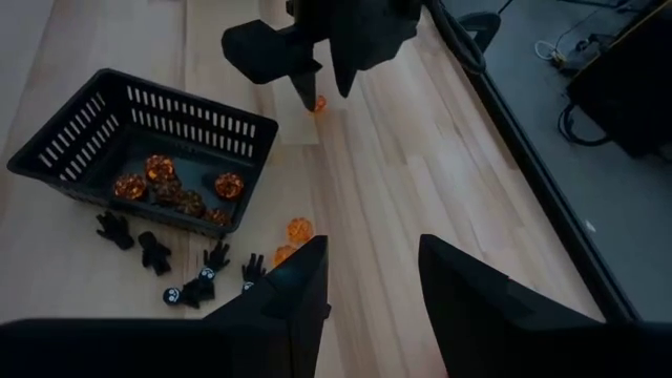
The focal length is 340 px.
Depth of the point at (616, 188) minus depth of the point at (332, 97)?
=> About 1.364 meters
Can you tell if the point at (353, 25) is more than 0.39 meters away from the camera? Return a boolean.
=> False
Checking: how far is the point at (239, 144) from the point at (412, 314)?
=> About 0.215 meters
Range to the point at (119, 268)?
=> About 0.251 meters
